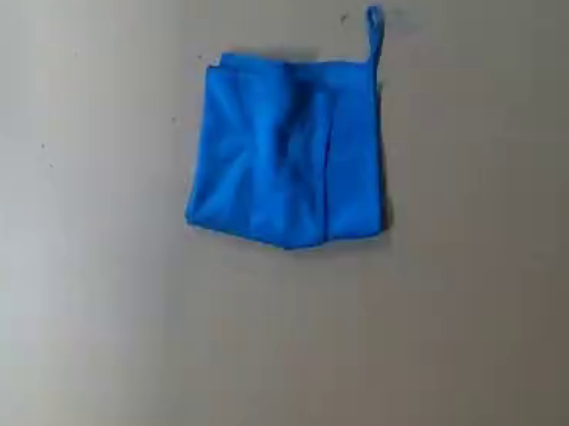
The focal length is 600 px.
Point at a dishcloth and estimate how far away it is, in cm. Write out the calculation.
Position in the image: (287, 151)
Edges: (198, 129), (379, 127)
Apparent size = √((379 - 198)² + (129 - 127)²) = 181 px
Real size ≈ 15.1 cm
Depth = focal length × real size / apparent size = 600 × 15.1 / 181 = 50.1 cm
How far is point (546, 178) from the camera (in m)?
0.515
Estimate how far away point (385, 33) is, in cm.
49.2
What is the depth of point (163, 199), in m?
0.520
